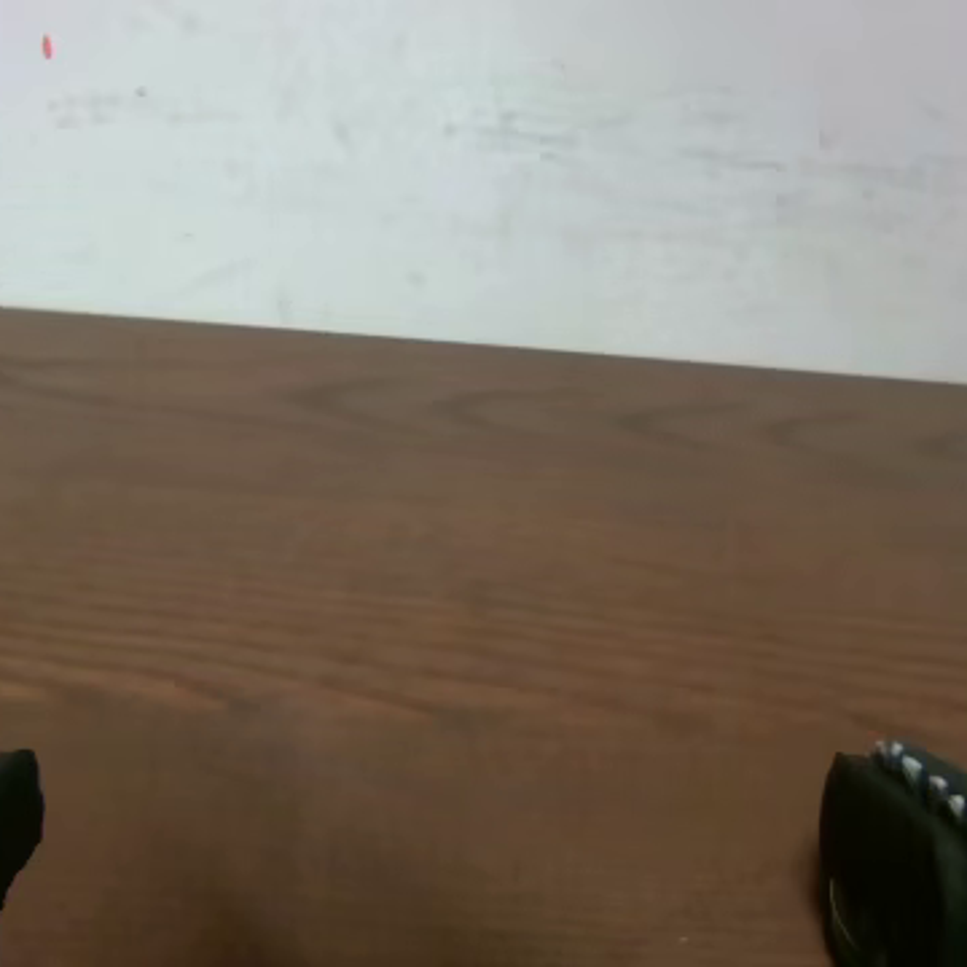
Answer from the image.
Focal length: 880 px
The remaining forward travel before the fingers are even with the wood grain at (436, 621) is 235 millimetres.
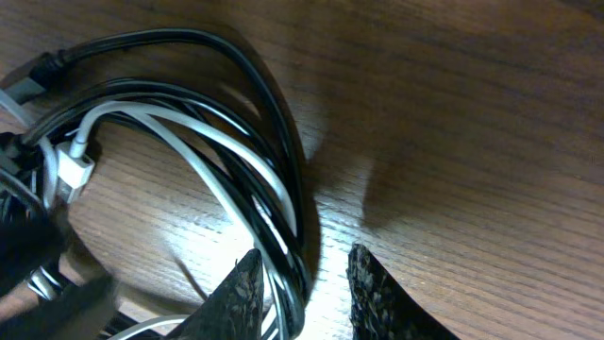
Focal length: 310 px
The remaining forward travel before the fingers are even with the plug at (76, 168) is 32 millimetres.
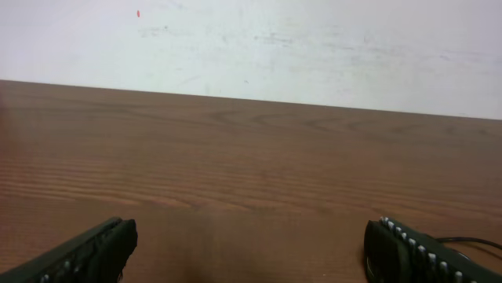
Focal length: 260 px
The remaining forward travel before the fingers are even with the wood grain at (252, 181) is 234 millimetres.
